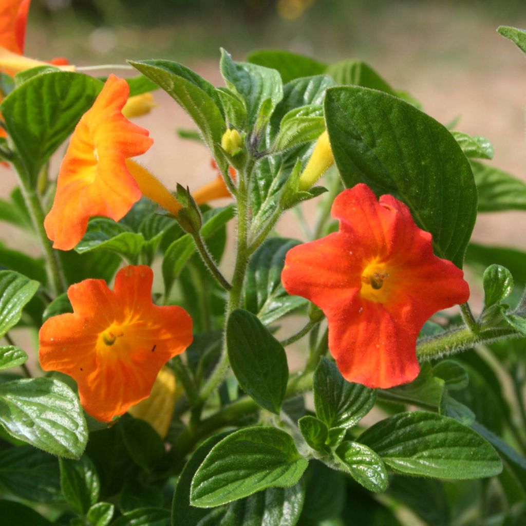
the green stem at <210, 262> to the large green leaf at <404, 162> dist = 4.0 cm
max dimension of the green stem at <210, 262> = 1.2 cm
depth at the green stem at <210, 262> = 20.0 cm
